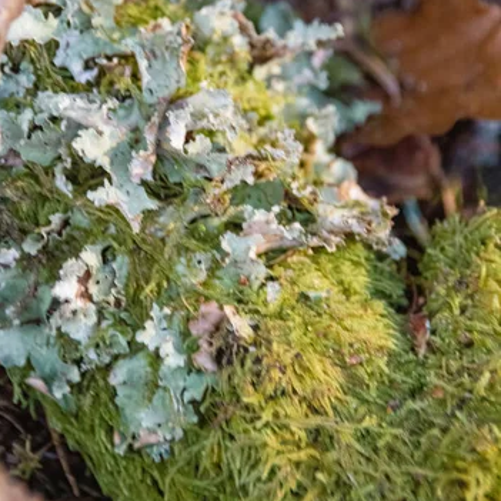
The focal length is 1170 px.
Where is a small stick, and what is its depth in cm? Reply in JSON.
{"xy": [63, 460], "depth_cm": 22.8}
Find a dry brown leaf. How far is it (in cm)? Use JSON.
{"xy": [397, 167], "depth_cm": 27.2}
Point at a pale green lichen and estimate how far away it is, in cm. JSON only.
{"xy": [147, 170], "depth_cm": 22.2}
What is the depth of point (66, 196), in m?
0.22
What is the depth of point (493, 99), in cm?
27.0
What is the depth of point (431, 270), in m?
0.25
